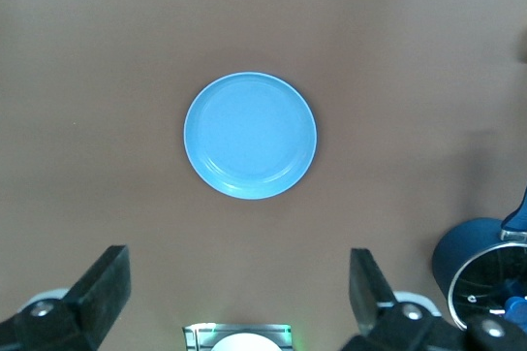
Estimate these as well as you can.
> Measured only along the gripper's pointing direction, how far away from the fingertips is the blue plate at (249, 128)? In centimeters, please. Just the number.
41.4
